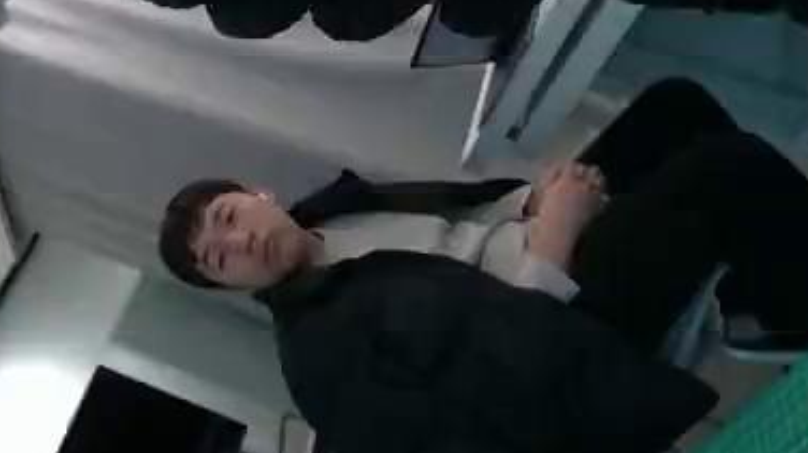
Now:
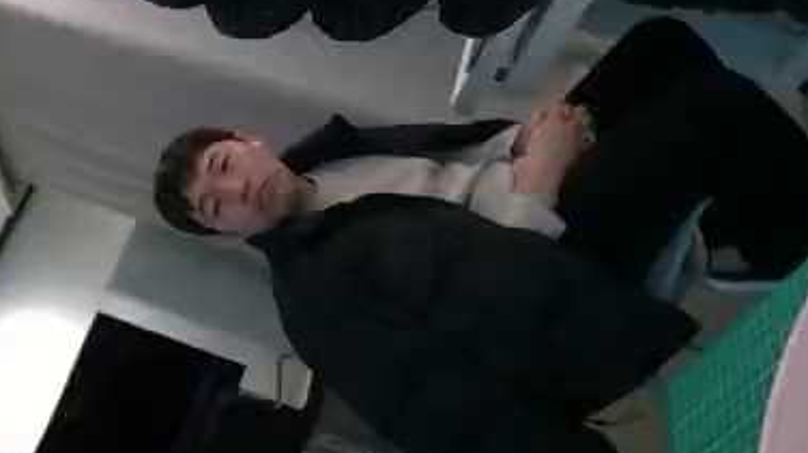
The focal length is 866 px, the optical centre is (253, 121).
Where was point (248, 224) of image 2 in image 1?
[253, 278]
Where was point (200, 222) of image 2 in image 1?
[204, 274]
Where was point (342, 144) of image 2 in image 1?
[351, 200]
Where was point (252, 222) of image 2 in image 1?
[257, 276]
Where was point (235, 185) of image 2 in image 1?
[240, 238]
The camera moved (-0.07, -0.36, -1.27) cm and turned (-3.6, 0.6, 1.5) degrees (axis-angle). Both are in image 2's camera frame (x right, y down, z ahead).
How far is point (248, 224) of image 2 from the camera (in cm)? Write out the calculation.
Same point in image 1: (253, 278)
Lens distortion: small
Without the rotation = (253, 278) rotated by (3.6, -0.6, -1.5) degrees = (247, 222)
Parallax in y = 222 - 224 = -2 px, too small to triangulate
Estimated depth ≈ 135.4 cm
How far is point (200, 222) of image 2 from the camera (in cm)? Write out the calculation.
Same point in image 1: (204, 274)
Lens distortion: small
Without the rotation = (204, 274) rotated by (3.6, -0.6, -1.5) degrees = (199, 220)
Parallax in y = 220 - 222 = -2 px, too small to triangulate
Estimated depth ≈ 138.8 cm
